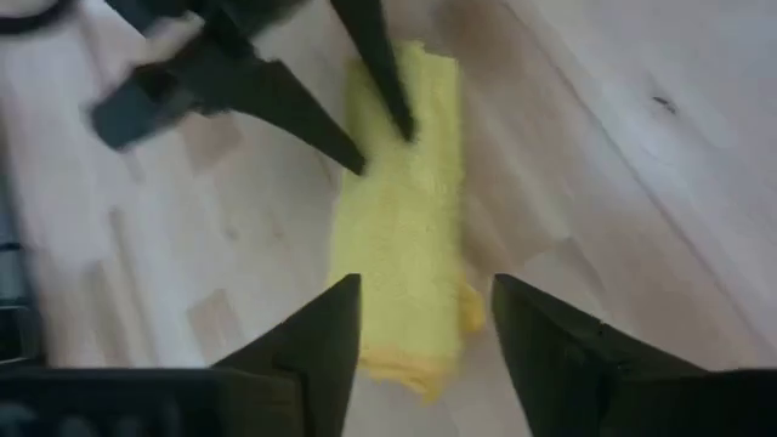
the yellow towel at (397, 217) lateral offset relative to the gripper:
Left by 0.3 in.
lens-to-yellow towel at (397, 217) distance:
7.2 in.
